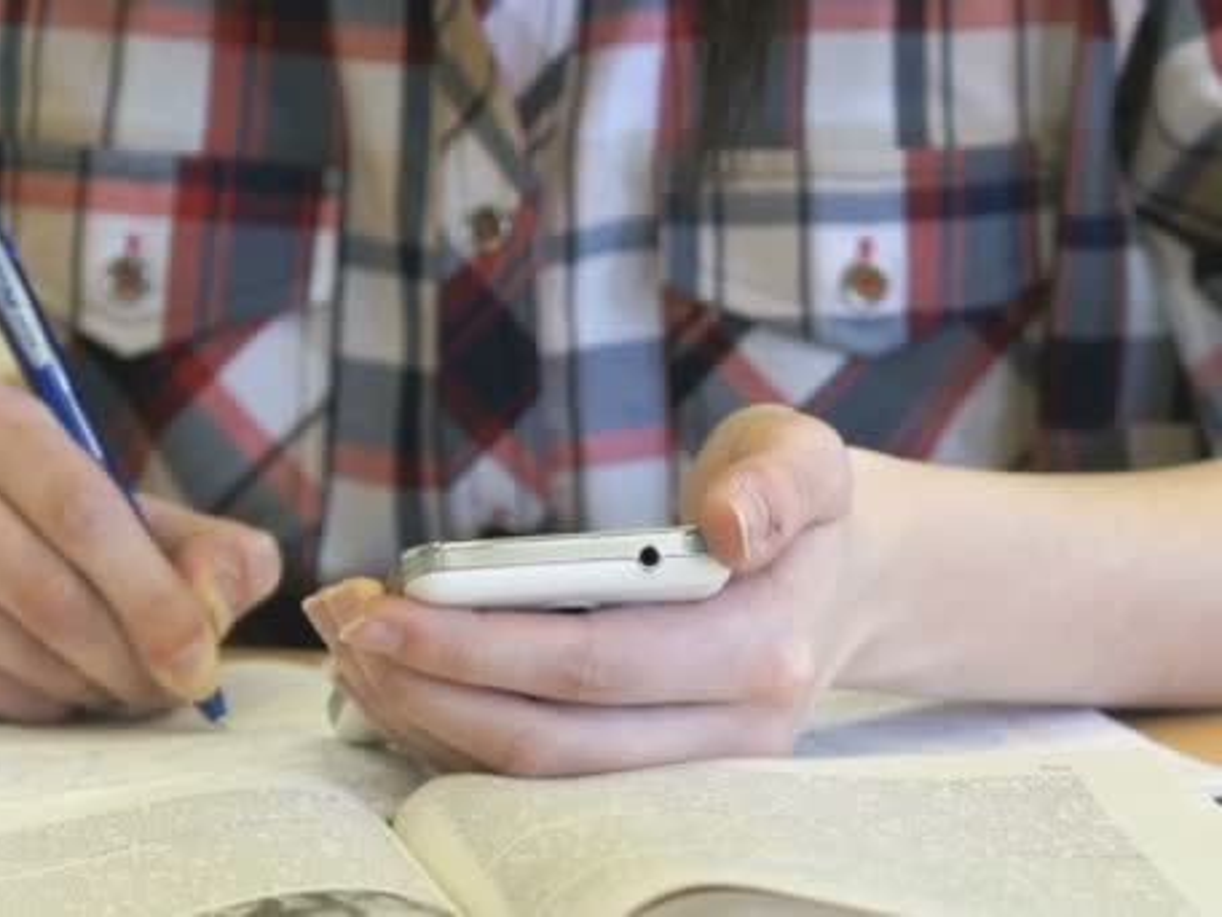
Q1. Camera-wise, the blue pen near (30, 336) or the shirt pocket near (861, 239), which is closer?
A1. The blue pen

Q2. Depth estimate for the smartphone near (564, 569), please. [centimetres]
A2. 72.3 cm

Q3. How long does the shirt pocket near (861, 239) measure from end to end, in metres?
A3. 0.108 m

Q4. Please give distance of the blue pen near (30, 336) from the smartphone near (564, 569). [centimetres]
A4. 16.3 cm

